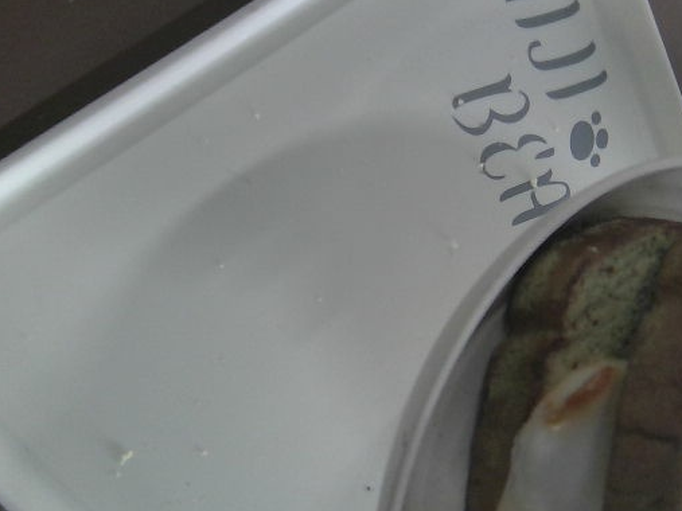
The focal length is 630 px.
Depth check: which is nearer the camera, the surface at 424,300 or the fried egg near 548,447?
the fried egg near 548,447
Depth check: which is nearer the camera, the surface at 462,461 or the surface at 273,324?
the surface at 462,461
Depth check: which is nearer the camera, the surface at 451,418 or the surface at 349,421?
the surface at 451,418
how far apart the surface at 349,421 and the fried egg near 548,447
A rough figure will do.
about 9 cm
